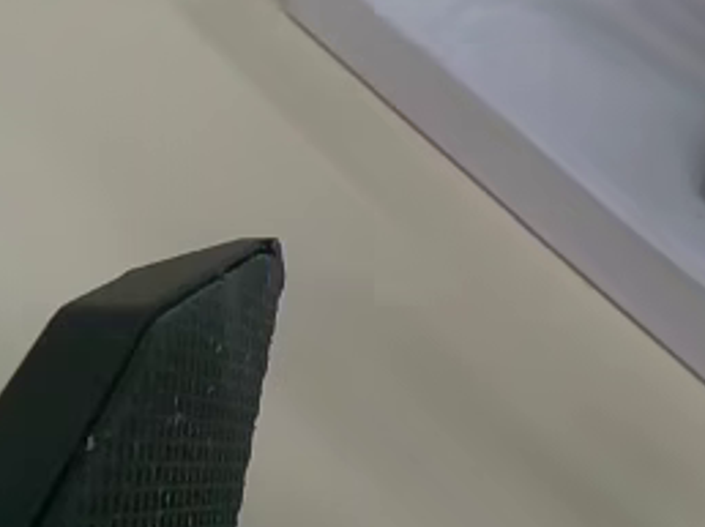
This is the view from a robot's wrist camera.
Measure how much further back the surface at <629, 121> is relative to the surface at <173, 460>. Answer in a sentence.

Relative to the surface at <173, 460>, the surface at <629, 121> is further back by 16.6 cm.

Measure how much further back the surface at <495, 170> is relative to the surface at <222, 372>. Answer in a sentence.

Relative to the surface at <222, 372>, the surface at <495, 170> is further back by 13.6 cm.

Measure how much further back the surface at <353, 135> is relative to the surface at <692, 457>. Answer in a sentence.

Relative to the surface at <692, 457>, the surface at <353, 135> is further back by 4.0 cm.

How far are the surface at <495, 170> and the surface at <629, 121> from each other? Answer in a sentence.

The distance from the surface at <495, 170> to the surface at <629, 121> is 4.2 cm.

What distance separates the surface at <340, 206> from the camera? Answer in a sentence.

The surface at <340, 206> appears at a camera distance of 22.1 cm.

